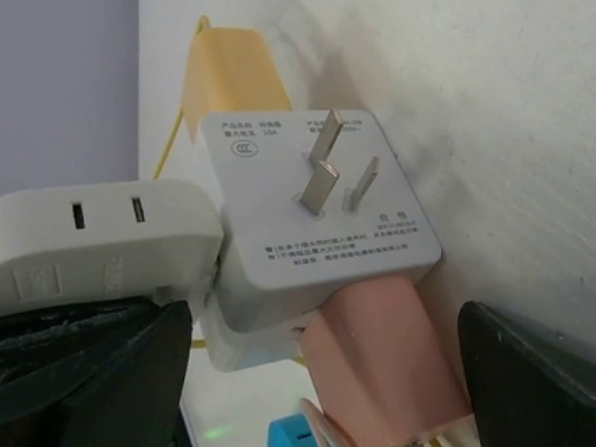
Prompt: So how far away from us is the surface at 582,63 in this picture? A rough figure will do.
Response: 11 centimetres.

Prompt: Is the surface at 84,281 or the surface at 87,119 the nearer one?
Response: The surface at 84,281.

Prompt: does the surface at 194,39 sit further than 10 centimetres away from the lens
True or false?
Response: True.

